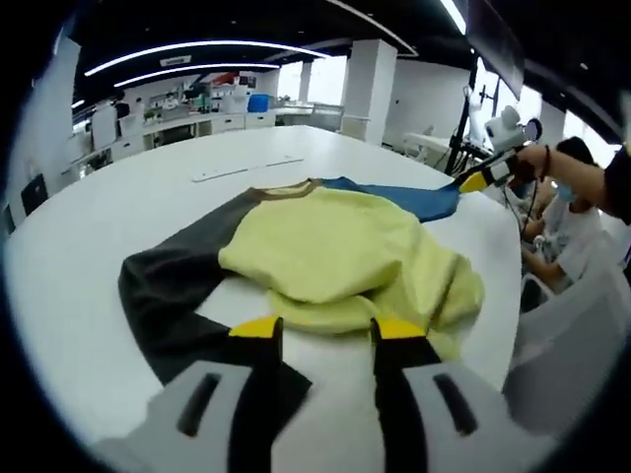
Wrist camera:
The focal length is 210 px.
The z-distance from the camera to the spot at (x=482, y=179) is 26.1 cm.
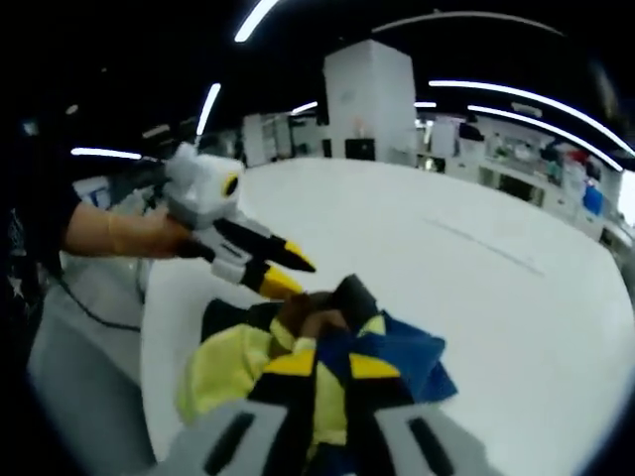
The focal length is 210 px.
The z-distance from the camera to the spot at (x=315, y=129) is 498.6 cm.
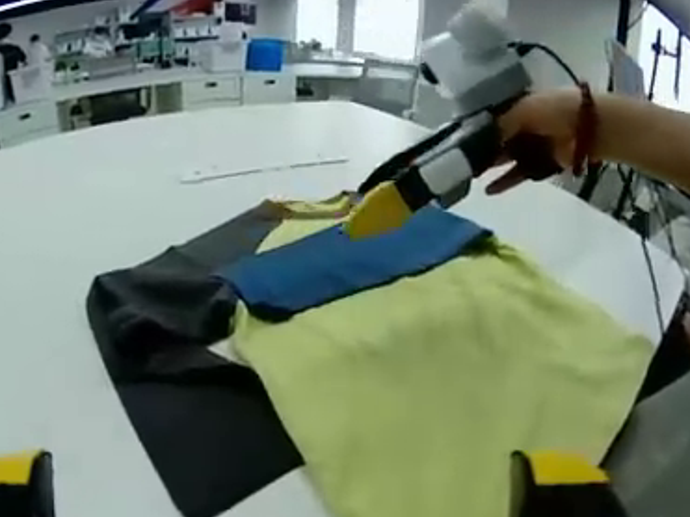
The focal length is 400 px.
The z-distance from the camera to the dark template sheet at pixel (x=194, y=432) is 20.8 cm.
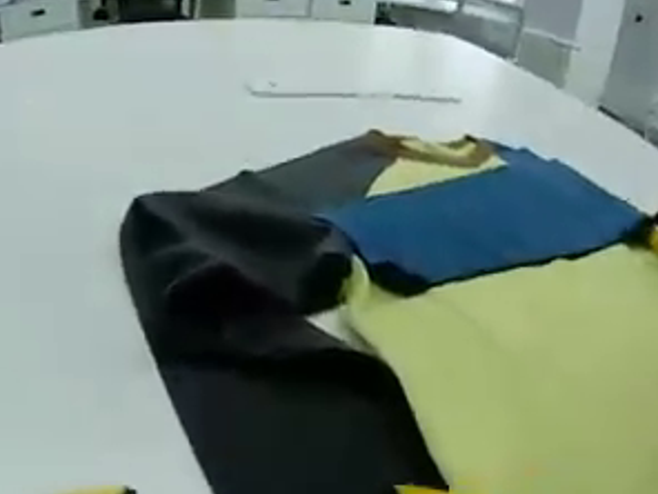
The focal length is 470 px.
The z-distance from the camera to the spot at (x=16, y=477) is 13.3 cm.
